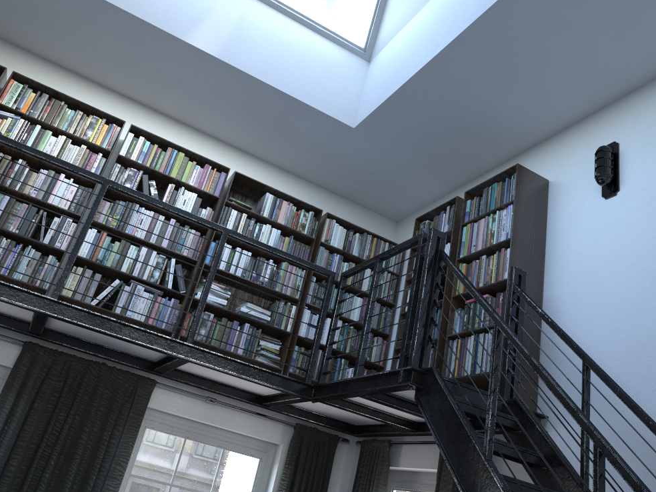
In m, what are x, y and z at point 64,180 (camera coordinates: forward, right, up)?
(4.29, -1.92, 0.48)

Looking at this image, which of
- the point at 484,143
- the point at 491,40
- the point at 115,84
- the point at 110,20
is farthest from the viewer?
the point at 115,84

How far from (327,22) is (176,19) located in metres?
1.25

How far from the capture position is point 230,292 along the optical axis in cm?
492

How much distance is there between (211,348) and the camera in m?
4.50

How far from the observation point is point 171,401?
4476mm

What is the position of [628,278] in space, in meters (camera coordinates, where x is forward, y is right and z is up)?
(3.24, 1.64, -0.18)

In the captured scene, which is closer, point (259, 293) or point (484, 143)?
point (484, 143)

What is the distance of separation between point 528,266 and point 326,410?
1962 mm

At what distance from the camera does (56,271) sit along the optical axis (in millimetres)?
4072

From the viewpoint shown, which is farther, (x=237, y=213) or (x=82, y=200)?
(x=237, y=213)

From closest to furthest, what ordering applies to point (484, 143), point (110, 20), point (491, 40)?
point (491, 40) → point (110, 20) → point (484, 143)

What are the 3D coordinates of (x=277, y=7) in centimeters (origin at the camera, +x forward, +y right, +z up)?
(464, -40, 190)

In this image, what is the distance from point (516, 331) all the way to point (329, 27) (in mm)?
2871

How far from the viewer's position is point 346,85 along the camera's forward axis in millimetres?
4778

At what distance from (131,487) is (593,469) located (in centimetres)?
340

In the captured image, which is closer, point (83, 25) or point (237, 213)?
point (83, 25)

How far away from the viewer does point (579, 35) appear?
341 cm

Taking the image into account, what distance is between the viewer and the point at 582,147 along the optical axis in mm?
3944

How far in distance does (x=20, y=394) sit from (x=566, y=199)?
150 inches

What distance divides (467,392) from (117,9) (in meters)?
3.38

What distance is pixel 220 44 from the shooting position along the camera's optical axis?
4316mm

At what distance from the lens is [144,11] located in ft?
13.4
